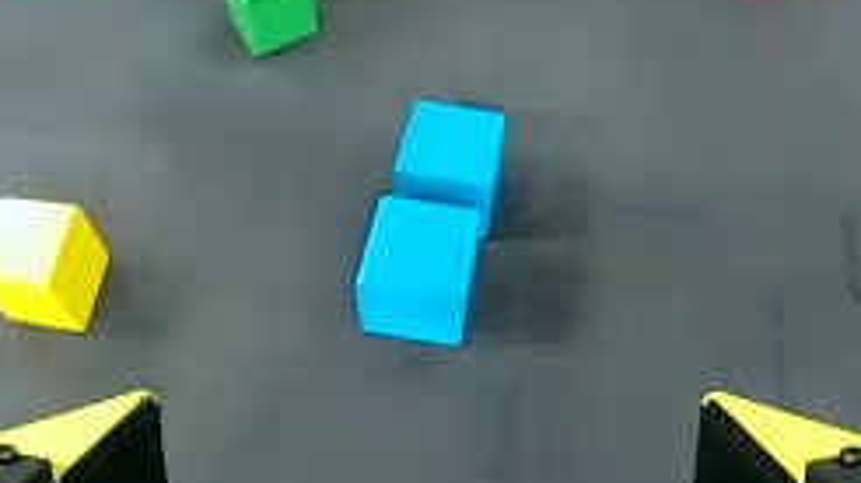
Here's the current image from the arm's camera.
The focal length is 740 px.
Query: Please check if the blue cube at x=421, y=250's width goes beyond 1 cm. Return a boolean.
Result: True
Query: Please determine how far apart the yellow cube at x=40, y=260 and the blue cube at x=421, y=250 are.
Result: 11.3 cm
